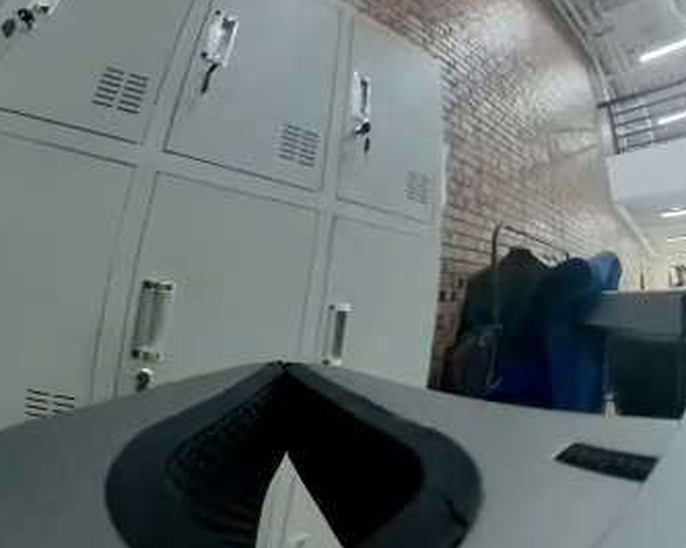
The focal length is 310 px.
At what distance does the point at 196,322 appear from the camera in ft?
1.32

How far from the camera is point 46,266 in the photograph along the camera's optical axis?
281 mm

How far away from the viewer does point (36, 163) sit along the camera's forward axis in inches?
10.09

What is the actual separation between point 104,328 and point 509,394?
0.43 m

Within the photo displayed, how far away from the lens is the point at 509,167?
1766 millimetres

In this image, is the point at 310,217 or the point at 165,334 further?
the point at 310,217

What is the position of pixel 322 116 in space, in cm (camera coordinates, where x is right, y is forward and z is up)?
(-3.0, 49.9, 27.5)

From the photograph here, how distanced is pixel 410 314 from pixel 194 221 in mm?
448

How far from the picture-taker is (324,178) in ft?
1.67

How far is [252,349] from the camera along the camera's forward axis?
0.45 metres

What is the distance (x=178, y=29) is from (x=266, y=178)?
282 millimetres

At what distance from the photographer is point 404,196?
24.49 inches

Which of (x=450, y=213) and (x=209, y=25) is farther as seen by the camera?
(x=450, y=213)

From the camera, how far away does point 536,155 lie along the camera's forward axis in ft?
6.71

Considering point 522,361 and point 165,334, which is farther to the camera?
point 165,334

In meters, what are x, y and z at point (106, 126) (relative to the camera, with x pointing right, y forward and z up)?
(-0.309, 0.302, 0.184)

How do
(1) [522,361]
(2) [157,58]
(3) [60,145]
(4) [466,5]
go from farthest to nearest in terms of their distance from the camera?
1. (4) [466,5]
2. (2) [157,58]
3. (3) [60,145]
4. (1) [522,361]

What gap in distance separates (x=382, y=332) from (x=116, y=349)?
1.442ft

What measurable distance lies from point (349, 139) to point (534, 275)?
3.631 ft

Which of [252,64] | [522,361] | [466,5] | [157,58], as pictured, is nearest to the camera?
[522,361]

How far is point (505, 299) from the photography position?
1.22 m

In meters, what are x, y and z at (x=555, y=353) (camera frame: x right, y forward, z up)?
(0.142, 0.198, -0.057)

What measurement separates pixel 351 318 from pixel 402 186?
282mm
